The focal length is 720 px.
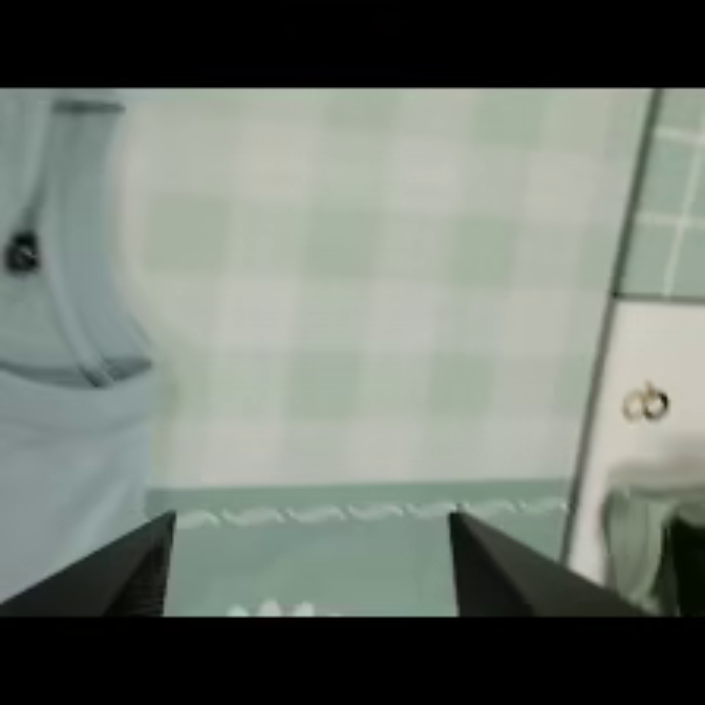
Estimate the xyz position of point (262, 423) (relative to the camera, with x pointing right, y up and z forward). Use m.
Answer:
(-0.024, -0.018, 0.406)

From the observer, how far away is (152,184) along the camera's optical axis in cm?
36.4

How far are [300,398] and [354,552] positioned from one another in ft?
0.341

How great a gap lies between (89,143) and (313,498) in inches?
8.91

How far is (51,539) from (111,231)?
166 millimetres

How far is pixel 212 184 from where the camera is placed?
37.2 cm

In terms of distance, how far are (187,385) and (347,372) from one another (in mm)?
91

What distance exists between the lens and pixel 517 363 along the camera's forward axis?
44.1 cm

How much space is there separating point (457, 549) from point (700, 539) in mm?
356

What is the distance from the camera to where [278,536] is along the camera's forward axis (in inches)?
16.66

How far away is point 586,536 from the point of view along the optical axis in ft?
1.591

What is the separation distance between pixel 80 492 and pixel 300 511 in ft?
0.409

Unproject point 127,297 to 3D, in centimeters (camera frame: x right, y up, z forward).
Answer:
(-9.2, 4.9, 37.1)

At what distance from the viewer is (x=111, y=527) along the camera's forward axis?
0.394 meters

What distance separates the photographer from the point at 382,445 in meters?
0.429

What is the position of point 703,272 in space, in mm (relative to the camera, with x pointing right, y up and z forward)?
(257, 77, 468)

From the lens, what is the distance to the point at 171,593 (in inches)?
16.21

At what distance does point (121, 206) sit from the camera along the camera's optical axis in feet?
1.188
